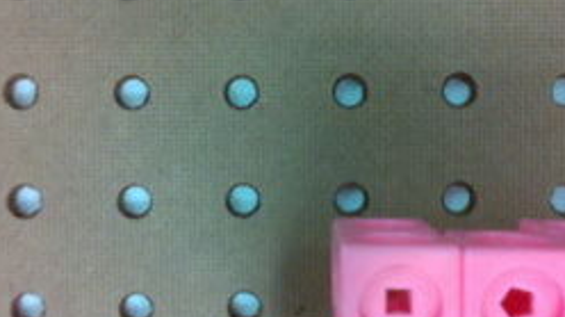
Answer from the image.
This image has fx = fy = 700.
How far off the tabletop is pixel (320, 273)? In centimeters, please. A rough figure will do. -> 0 centimetres
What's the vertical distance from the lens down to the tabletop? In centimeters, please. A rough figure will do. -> 16 centimetres
